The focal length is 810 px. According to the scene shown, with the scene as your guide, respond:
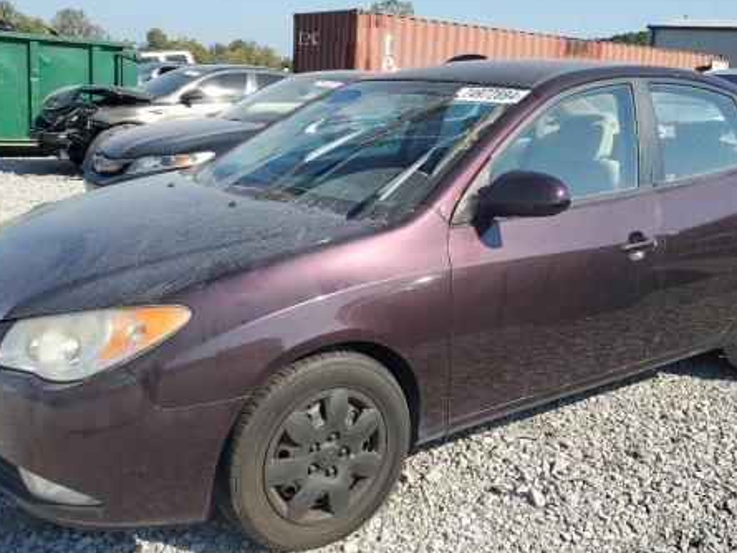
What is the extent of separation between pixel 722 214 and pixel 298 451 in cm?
233

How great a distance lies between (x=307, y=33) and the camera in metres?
17.8

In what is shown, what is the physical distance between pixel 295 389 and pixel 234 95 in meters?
9.48

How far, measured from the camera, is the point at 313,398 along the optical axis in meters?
2.60

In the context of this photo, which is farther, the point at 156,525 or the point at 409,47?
the point at 409,47

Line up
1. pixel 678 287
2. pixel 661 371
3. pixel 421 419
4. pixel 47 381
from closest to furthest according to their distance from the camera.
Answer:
pixel 47 381 → pixel 421 419 → pixel 678 287 → pixel 661 371

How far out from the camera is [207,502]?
2545 millimetres

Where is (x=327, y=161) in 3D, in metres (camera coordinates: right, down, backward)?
(-0.17, -0.48, -3.37)

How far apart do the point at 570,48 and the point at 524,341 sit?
19435 mm

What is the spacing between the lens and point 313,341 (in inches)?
99.9

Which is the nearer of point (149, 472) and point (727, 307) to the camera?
point (149, 472)

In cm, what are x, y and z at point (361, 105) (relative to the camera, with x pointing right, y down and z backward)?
(-3, -79, -374)

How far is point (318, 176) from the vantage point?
3.29m

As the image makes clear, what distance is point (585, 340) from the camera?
10.8 ft

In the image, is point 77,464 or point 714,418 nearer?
point 77,464

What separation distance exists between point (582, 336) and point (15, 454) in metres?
2.10

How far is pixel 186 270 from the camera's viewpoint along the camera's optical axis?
2.56 m

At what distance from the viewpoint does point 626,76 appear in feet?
11.7

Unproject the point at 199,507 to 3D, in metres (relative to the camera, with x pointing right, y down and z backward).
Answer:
(-0.52, 0.72, -2.54)

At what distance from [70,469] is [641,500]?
206cm

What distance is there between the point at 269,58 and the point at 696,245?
5132 centimetres

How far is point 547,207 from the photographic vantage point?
2.84 meters

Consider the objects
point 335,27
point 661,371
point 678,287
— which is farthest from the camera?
point 335,27
